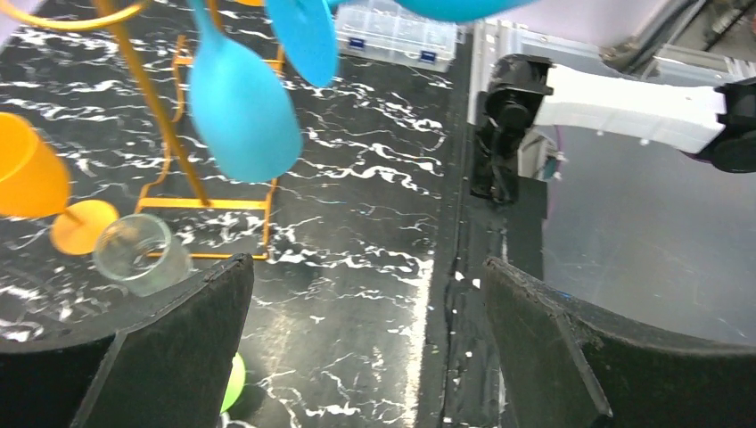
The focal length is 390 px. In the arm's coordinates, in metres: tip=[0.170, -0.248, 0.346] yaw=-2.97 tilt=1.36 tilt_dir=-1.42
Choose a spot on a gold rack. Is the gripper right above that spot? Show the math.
Gold rack: at (111, 20)
Spot straight below the gripper: (338, 365)
Error right in the picture ≈ -0.127 m
Error up in the picture ≈ 0.121 m
Picture right, in the arm's axes = (cos(yaw), sin(yaw)) = (cos(-2.97), sin(-2.97)) = (-0.985, -0.171)
Picture up, in the arm's axes = (-sin(yaw), cos(yaw)) = (0.171, -0.985)
Move = error right × picture right + error up × picture up = -0.127 × (-0.985, -0.171) + 0.121 × (0.171, -0.985) = (0.146, -0.097) m
New position = tip + move = (0.170, -0.248) + (0.146, -0.097) = (0.316, -0.345) m
Distance to move = √(0.146² + (-0.097)²) = 0.175 m
Lined up (within 0.02 m)? 0.175 ≥ 0.02, so no
